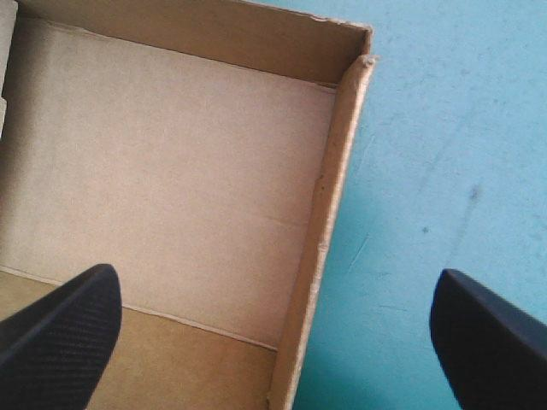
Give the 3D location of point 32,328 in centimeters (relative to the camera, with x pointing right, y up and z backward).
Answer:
(-4.7, -2.8, -8.4)

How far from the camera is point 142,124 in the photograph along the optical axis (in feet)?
0.947

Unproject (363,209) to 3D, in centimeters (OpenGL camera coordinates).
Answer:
(6.0, -1.6, -27.6)

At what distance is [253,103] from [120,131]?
0.093 m

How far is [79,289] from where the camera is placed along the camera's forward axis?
10.1cm

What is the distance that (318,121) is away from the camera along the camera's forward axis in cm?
27.6

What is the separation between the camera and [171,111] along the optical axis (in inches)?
11.27

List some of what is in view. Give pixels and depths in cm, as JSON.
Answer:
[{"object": "tray floor", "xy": [172, 154], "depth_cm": 28.7}]

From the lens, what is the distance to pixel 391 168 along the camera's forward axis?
0.273 m

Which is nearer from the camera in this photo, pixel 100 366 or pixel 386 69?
pixel 100 366

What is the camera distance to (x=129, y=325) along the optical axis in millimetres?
274

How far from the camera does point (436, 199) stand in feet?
0.887

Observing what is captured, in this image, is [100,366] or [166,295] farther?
[166,295]

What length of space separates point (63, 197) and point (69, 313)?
0.226 meters

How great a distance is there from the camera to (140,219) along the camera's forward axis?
0.953ft

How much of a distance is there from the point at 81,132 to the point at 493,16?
10.95 inches

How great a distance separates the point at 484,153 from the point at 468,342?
0.636ft
